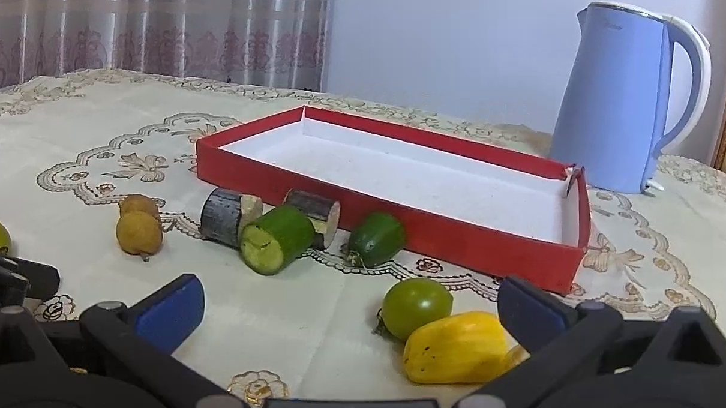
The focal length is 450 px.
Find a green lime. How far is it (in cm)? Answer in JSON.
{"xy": [412, 304], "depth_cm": 20.7}
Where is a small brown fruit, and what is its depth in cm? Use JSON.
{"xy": [139, 234], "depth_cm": 24.8}
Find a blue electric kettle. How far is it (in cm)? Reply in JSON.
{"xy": [612, 117], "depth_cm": 47.5}
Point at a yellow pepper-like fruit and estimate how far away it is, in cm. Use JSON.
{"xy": [459, 348], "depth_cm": 18.2}
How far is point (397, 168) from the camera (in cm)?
44.5
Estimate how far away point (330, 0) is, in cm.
142.8
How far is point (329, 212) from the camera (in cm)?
28.5
